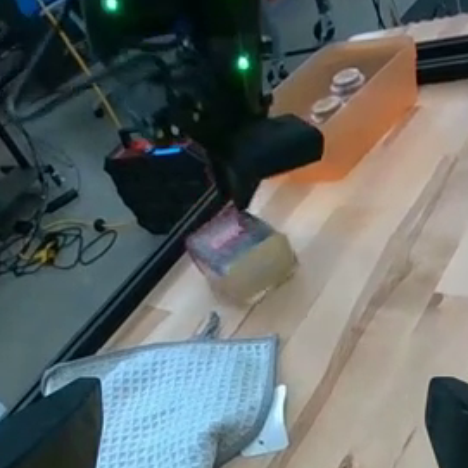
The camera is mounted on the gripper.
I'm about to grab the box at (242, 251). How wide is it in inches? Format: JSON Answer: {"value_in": 2.9}
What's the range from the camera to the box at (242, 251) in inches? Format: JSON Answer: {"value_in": 19.2}
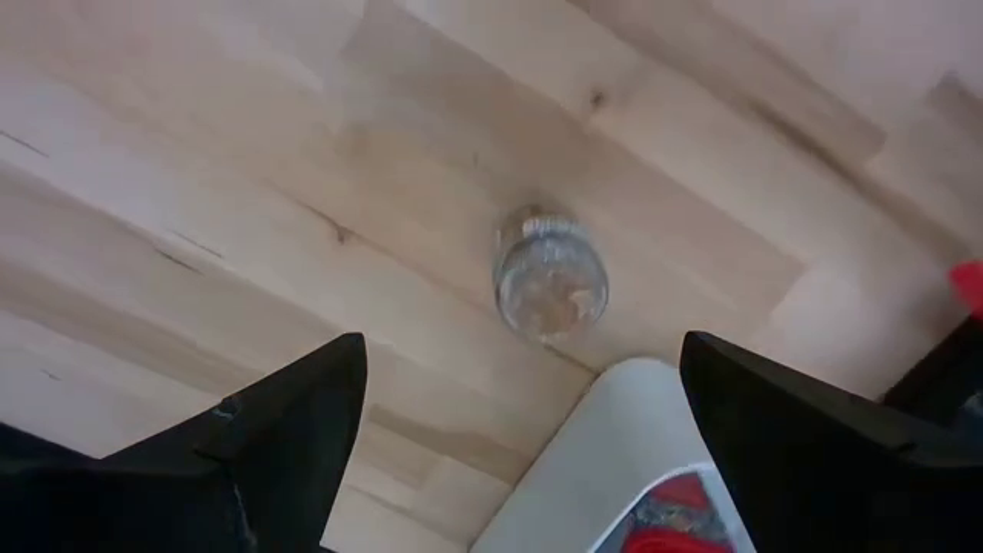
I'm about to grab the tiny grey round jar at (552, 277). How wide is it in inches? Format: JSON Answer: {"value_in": 1.5}
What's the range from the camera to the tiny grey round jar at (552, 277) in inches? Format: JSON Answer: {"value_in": 6.5}
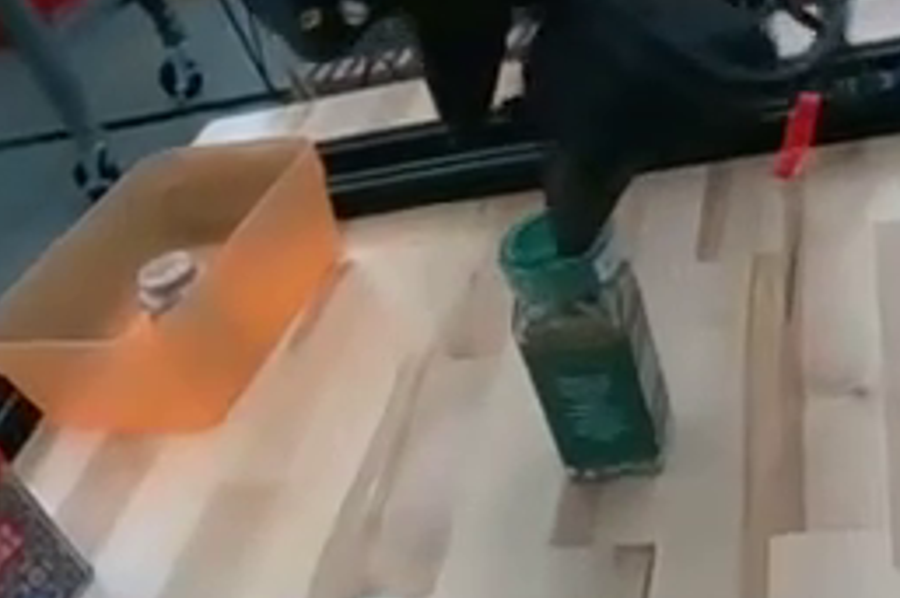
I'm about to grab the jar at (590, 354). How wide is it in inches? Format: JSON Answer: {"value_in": 2.0}
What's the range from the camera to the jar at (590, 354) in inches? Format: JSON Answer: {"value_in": 16.9}
